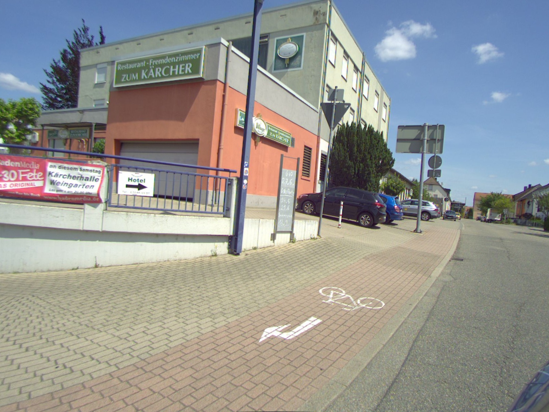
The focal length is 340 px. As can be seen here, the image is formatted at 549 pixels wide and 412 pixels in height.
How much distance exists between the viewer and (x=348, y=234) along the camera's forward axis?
10.7 metres

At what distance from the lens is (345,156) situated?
19.2 m

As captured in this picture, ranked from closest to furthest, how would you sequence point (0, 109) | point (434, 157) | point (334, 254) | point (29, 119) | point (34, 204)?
point (34, 204), point (334, 254), point (434, 157), point (0, 109), point (29, 119)

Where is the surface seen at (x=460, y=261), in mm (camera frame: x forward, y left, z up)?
(9034, -4932, -1410)

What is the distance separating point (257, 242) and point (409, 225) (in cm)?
1208

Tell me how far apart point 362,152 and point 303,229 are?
11.8m

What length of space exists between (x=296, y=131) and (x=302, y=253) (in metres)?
10.1

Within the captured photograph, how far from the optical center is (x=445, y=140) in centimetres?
1509

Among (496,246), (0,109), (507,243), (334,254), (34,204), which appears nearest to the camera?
(34,204)

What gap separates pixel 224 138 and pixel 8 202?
685cm

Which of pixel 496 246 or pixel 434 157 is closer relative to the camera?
pixel 496 246

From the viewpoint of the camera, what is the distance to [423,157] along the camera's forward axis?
49.9 ft

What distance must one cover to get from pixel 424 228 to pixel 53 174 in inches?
603

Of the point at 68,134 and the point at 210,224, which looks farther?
the point at 68,134

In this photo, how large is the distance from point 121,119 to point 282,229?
8980 mm

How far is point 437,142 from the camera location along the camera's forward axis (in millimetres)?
15203

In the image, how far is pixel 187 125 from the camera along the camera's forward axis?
11.7 metres

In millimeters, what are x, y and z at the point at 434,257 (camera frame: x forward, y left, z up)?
(8894, -4176, -1295)

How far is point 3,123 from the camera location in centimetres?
2232

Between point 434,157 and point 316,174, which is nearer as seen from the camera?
point 434,157

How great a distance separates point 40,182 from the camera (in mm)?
5855

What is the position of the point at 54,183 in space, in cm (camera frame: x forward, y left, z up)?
(580, 374, 37)

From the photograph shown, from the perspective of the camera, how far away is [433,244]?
1154 centimetres
